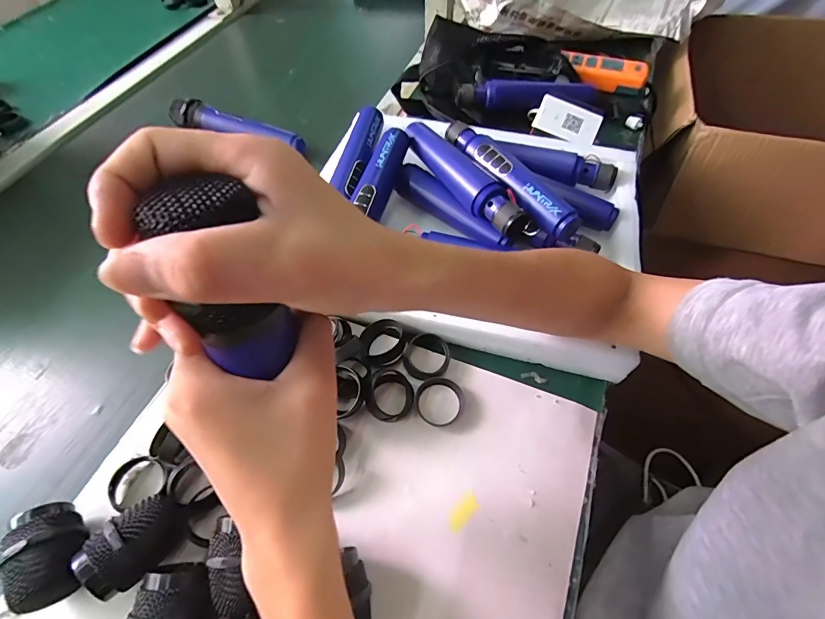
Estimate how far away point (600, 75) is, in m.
0.596
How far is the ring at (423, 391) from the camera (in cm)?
36.6
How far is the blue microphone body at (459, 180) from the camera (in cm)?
42.6
